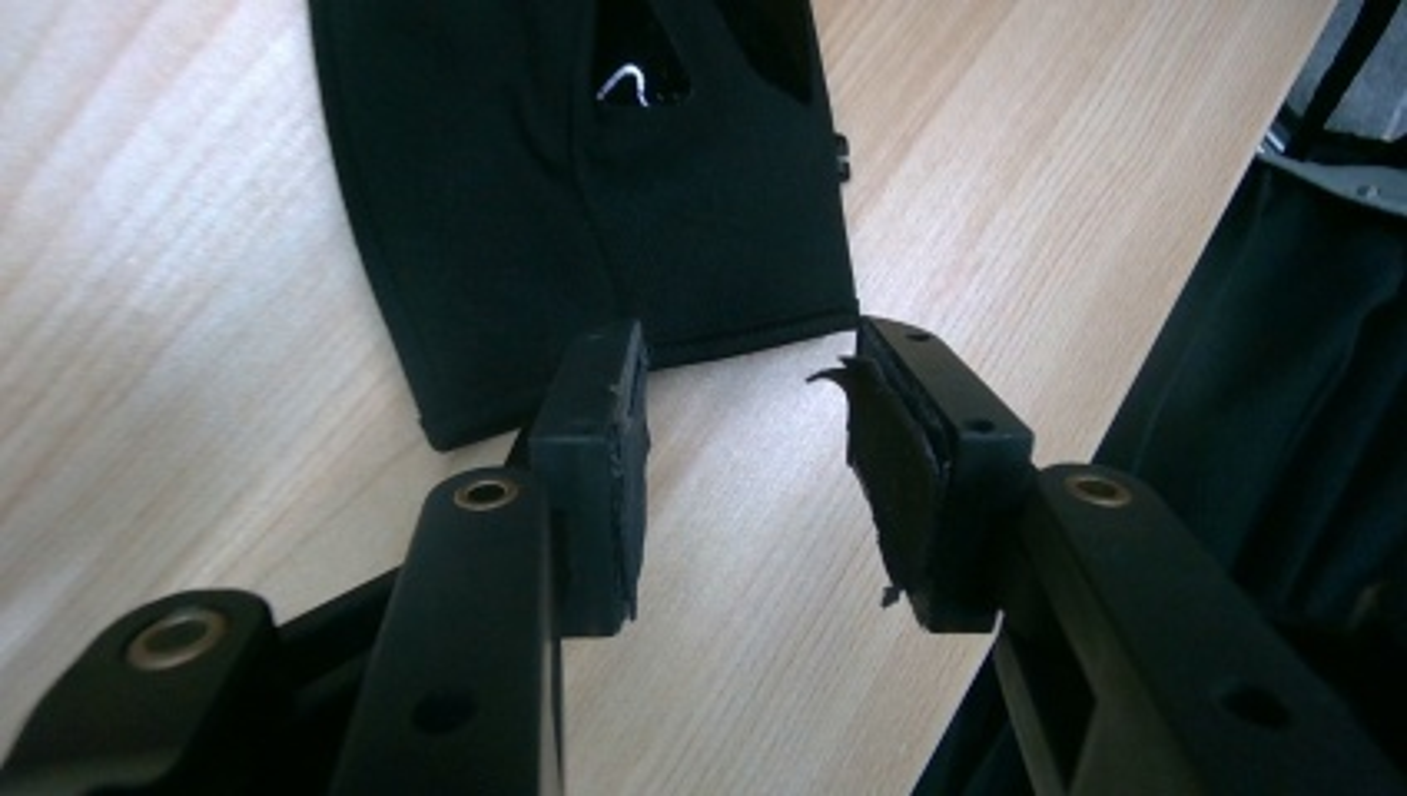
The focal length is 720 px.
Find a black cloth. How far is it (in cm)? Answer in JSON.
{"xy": [559, 210], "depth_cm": 13.8}
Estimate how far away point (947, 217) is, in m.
0.175
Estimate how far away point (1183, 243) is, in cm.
19.4
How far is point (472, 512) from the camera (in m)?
0.073
